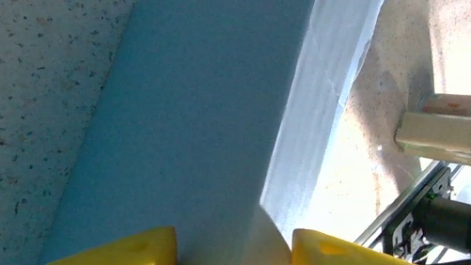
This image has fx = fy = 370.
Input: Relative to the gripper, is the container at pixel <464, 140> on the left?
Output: No
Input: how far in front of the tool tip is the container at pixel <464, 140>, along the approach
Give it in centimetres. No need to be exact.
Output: About 26 centimetres
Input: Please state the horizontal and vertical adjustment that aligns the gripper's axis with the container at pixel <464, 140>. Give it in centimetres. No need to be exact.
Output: Right: 24 centimetres; down: 12 centimetres
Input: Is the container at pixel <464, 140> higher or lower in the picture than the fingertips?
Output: Higher
